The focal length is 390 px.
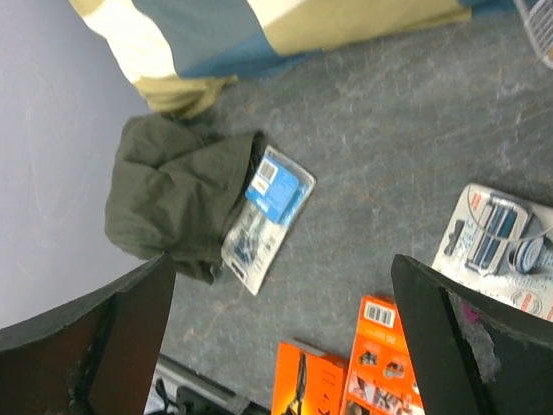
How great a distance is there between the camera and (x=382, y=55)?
462 millimetres

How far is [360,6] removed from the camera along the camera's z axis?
1.295ft

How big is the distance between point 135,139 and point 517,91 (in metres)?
0.502

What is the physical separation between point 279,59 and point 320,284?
298 millimetres

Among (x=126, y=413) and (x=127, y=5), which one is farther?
(x=127, y=5)

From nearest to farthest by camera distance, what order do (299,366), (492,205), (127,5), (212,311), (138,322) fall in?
1. (138,322)
2. (492,205)
3. (299,366)
4. (127,5)
5. (212,311)

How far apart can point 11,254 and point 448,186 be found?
2.304ft

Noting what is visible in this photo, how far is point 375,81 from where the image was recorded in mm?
465

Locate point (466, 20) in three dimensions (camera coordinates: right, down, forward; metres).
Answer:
(0.197, -0.194, 0.396)

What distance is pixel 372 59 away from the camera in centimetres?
47.1

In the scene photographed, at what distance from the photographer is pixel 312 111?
0.530m

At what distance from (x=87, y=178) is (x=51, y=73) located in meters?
0.198

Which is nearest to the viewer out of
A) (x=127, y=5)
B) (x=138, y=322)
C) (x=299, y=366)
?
(x=138, y=322)

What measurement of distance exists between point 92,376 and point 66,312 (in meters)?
0.016

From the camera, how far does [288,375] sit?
1.612 ft

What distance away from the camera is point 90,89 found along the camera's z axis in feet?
2.501

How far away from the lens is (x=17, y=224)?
685mm

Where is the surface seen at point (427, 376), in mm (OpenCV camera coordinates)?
(44, 49, 112)

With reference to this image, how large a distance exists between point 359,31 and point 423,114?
4.52 inches

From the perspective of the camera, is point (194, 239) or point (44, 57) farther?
point (44, 57)

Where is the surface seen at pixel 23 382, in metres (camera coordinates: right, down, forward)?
(-0.042, 0.029, 0.065)

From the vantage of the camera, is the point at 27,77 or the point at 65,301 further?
the point at 65,301

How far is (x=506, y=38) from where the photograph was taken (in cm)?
36.9
